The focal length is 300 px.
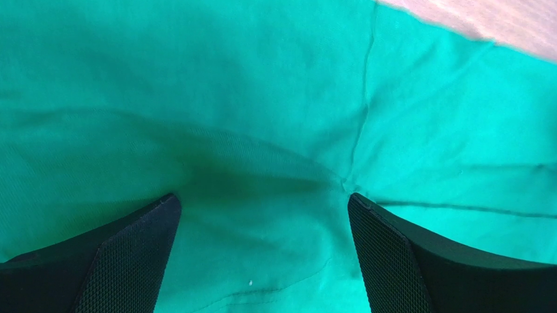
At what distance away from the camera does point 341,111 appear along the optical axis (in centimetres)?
17.3

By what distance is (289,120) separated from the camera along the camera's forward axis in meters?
0.16

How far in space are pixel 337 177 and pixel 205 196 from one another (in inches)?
3.10

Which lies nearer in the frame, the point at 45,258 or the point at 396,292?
the point at 45,258

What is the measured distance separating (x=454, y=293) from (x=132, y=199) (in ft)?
0.44

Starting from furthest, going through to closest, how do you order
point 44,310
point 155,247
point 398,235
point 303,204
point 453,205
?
1. point 453,205
2. point 303,204
3. point 155,247
4. point 398,235
5. point 44,310

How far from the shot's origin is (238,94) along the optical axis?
148mm

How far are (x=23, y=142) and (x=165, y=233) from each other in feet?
0.22

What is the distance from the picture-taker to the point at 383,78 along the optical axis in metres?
0.18

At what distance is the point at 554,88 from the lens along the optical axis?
0.26m

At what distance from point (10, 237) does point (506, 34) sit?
1.052ft

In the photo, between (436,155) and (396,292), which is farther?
(436,155)

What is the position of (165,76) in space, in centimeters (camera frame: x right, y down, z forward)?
(-5.0, -3.5, 13.2)

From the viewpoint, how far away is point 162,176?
0.15 meters

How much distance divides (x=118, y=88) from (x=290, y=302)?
0.17 meters

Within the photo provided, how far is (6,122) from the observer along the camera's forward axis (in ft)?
0.39

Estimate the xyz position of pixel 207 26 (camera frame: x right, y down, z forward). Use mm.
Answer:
(-31, -57, 132)

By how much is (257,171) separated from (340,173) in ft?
0.17

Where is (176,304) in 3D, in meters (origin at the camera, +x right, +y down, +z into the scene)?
(-0.058, 0.083, 0.167)

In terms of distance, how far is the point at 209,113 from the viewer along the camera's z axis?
0.14 m

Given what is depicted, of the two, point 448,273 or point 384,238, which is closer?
point 448,273

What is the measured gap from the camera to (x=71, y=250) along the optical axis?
3.08 inches

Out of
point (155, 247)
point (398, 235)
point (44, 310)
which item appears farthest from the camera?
point (155, 247)
